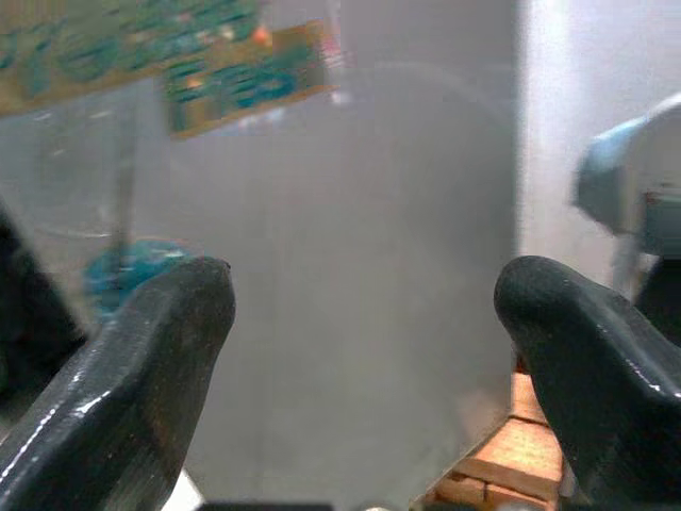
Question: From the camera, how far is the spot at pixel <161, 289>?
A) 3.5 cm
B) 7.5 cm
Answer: B

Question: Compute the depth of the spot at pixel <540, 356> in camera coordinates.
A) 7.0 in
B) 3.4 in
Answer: B

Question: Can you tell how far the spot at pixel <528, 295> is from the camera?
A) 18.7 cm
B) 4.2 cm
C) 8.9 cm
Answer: C

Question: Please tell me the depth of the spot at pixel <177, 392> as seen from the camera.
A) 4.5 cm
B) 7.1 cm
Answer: B

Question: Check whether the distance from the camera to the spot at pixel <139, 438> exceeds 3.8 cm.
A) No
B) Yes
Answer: B

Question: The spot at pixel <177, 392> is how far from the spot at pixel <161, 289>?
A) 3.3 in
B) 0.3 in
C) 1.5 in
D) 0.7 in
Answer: D

